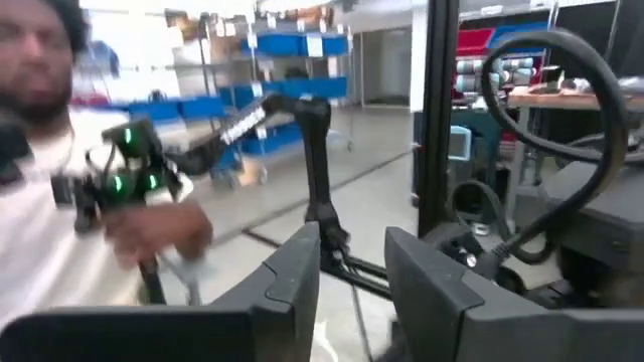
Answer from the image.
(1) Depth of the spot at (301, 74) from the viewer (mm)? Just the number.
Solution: 4066
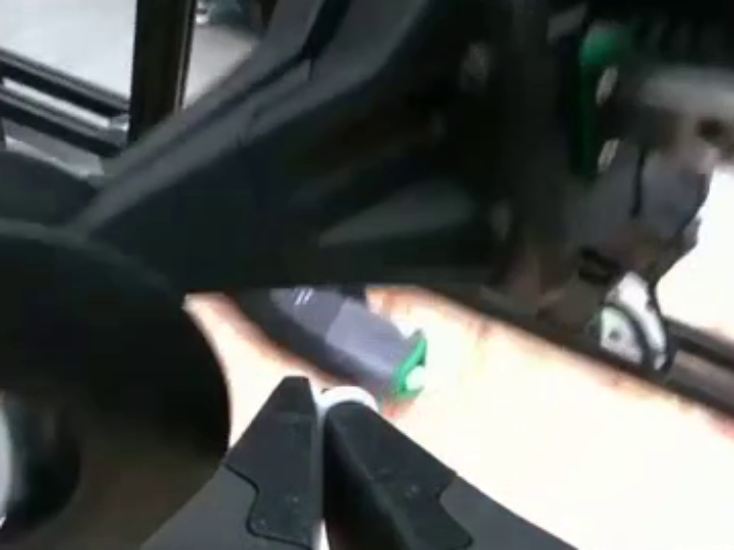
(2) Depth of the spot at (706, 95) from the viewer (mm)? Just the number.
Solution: 89
